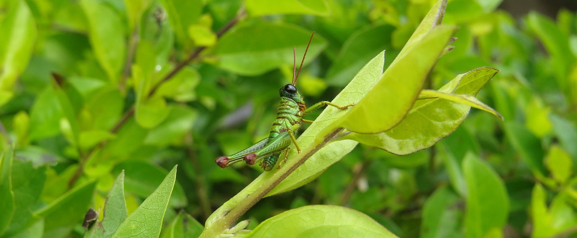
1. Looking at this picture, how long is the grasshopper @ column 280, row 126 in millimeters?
24 millimetres
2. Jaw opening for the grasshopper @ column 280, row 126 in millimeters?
6 millimetres
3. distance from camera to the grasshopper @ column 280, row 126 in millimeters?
91 millimetres
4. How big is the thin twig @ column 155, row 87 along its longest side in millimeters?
53 millimetres
